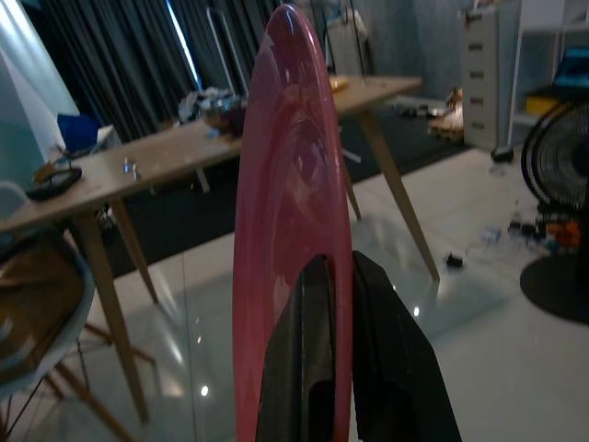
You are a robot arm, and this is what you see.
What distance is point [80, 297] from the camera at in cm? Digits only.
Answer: 104.3
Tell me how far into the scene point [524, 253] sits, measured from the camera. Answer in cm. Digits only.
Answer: 133.7
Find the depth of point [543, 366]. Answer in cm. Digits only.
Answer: 94.6
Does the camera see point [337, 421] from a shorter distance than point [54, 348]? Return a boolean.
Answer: True
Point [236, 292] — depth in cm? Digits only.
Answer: 21.5
